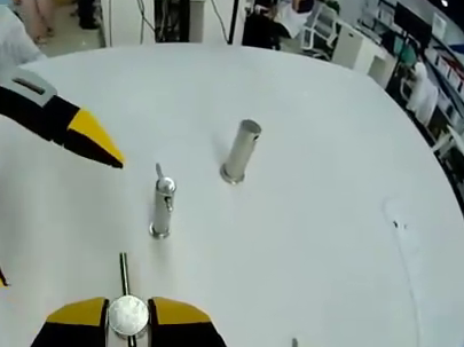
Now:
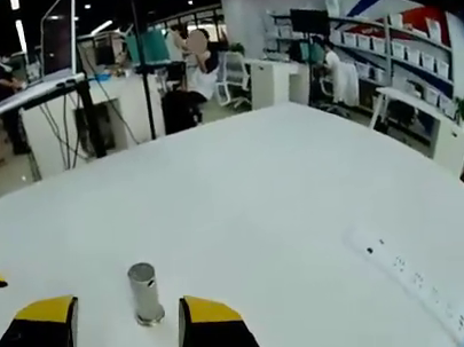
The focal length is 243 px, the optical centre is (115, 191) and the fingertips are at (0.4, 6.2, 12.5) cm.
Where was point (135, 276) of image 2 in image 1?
[245, 127]
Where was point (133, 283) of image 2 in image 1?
[241, 131]
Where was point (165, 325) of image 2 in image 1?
[243, 189]
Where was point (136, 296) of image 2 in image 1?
[235, 146]
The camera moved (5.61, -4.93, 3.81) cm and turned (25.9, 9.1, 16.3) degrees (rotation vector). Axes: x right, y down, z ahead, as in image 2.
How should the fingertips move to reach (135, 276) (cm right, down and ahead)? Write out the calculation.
Match in image 1: (245, 127)
Lens distortion: too large to triangulate
Depth by eye ≈ 15.9 cm
Right of the camera ≈ 1.4 cm
Down from the camera ≈ 5.8 cm
Offset = (right, down, depth) − fingertips = (1.4, 5.8, 15.9) − (0.4, 6.2, 12.5) = (1.0, -0.4, 3.4) cm
Between the fingers? no
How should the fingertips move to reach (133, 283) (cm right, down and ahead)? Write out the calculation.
Match in image 1: (241, 131)
Lens distortion: too large to triangulate
Depth by eye ≈ 15.8 cm
Right of the camera ≈ 1.2 cm
Down from the camera ≈ 6.3 cm
Offset = (right, down, depth) − fingertips = (1.2, 6.3, 15.8) − (0.4, 6.2, 12.5) = (0.8, 0.1, 3.3) cm
Between the fingers? no
